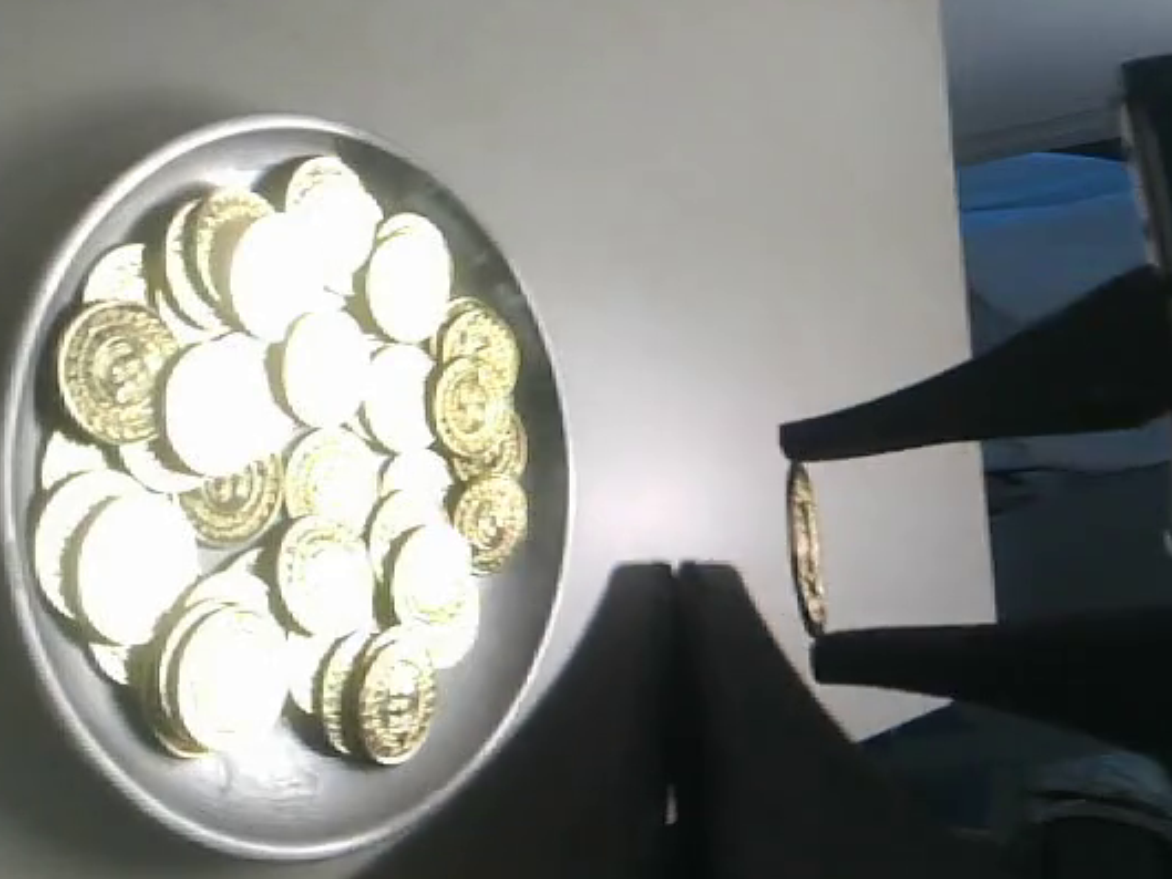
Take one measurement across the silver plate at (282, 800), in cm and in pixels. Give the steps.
True size ~ 19.3 cm
Edge pixels: (282, 116), (282, 857)
Apparent size = 857 - 116 = 741 px
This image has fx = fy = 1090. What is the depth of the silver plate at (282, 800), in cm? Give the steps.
Distance from the camera = focal length * true size / apparent size = 1090 * 19.3 / 741 = 28.4 cm
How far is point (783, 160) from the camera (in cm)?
65.3
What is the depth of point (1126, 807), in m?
0.478
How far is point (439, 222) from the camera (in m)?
0.360
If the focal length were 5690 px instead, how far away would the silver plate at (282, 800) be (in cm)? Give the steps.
Distance from the camera = focal length * true size / apparent size = 5690 * 19.3 / 741 = 148.2 cm
